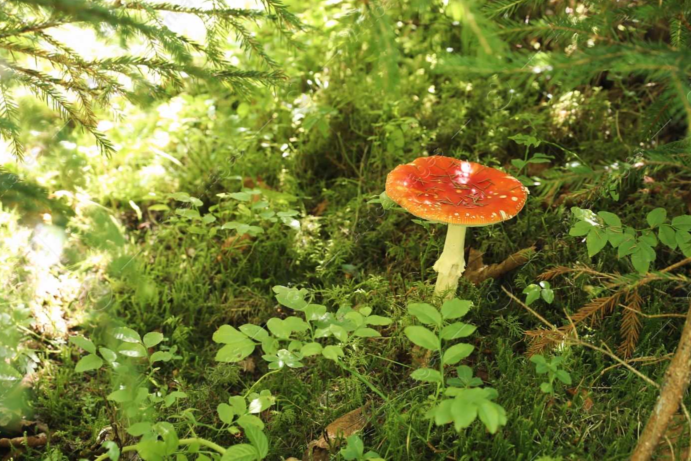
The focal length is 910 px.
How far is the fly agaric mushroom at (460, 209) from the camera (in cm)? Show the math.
Edges: (522, 184), (435, 294)
Actual size ≈ 13.0 cm
Apparent size = √((522 - 435)² + (294 - 184)²) = 140 px
Depth = focal length × actual size / apparent size = 910 × 13.0 / 140 = 84.5 cm
